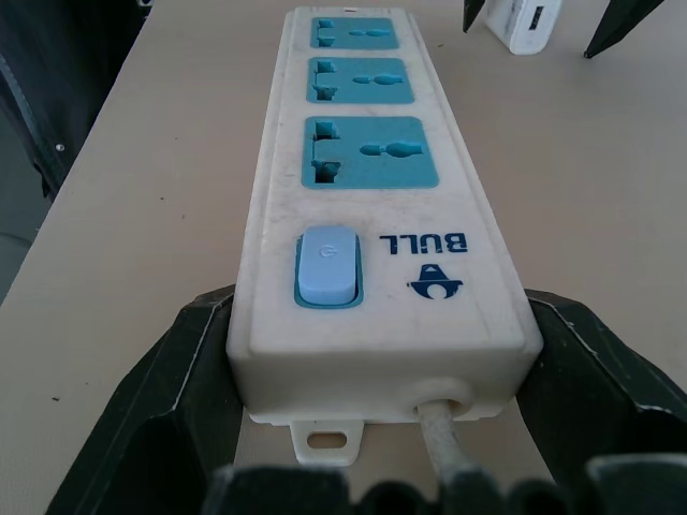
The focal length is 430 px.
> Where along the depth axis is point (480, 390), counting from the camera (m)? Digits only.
0.078
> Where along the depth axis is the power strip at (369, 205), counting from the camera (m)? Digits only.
0.093
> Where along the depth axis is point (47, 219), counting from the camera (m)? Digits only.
0.147
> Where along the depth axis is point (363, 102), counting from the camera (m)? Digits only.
0.125
